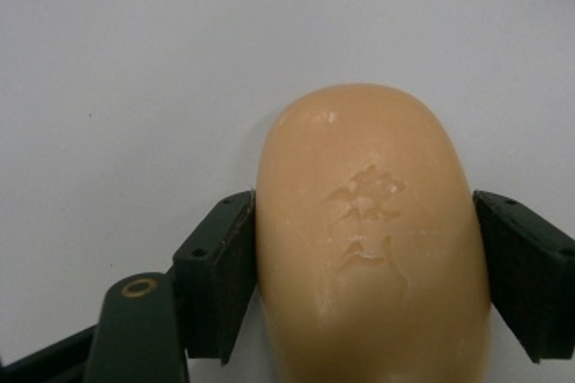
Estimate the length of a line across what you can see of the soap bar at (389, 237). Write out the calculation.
Physical size ≈ 5.3 cm
Opposite edges: (258, 237), (481, 237)
Size in pixels = 481 - 258 = 223 px
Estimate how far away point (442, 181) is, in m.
0.08
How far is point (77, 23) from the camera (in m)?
0.13
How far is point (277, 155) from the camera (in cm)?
8.8
